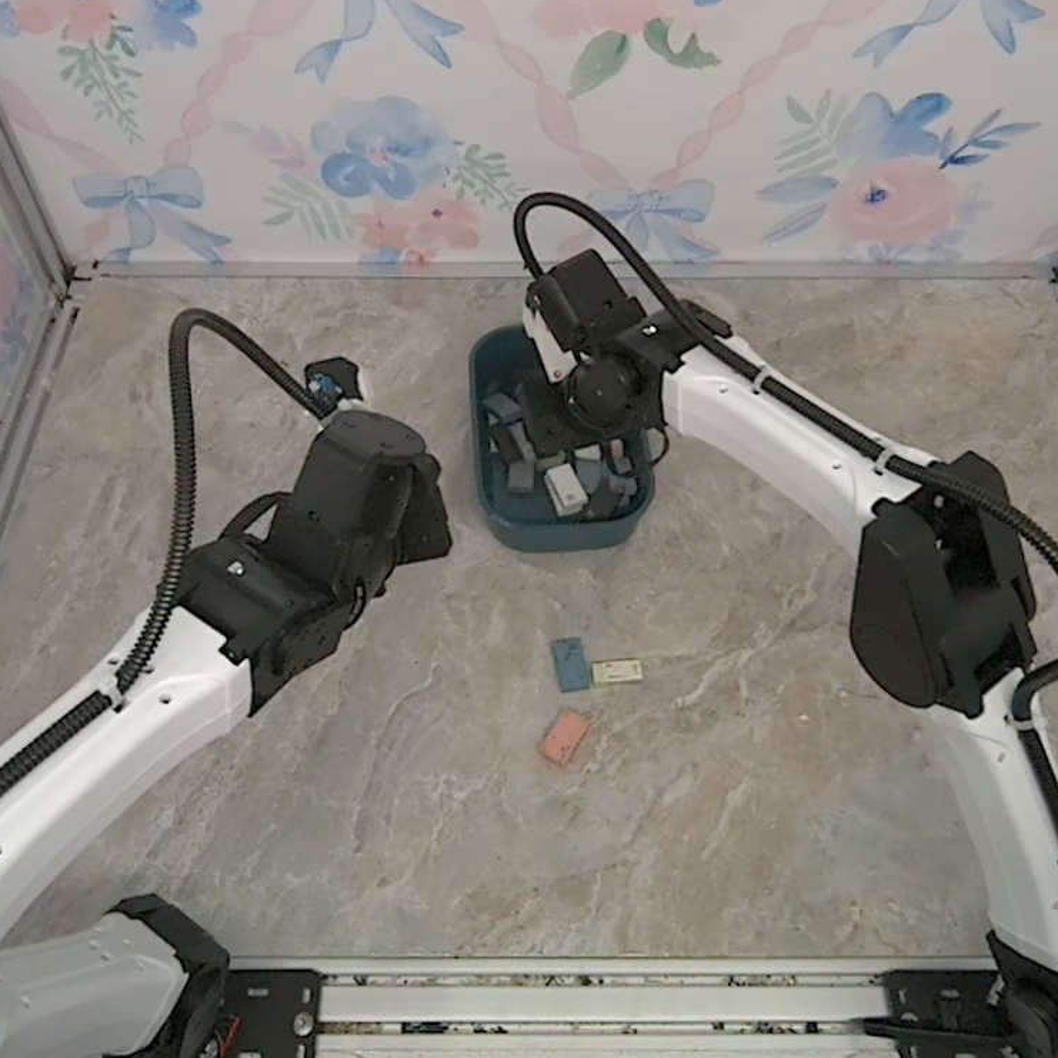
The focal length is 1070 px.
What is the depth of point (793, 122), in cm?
111.4
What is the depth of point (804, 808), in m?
0.857
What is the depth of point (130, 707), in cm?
49.5
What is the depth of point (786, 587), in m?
0.978
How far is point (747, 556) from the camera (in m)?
0.999
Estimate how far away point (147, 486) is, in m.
1.042
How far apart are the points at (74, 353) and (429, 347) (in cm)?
38.4
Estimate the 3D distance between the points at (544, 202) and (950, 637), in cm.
40.6
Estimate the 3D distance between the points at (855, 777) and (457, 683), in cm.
33.7
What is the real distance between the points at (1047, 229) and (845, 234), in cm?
23.3
